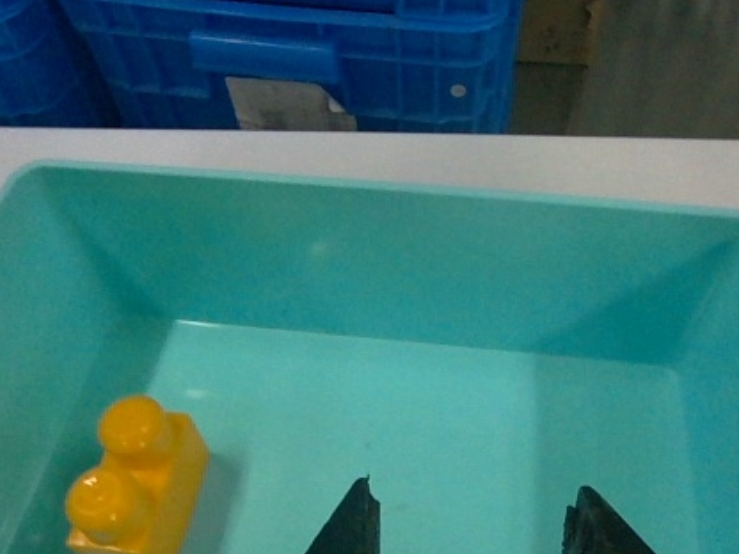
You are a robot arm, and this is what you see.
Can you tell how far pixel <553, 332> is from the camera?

Depth: 33.1cm.

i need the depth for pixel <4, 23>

Estimated at 49.5cm.

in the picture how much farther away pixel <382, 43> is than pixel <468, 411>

About 15.7cm.

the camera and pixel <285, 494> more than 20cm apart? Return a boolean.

True

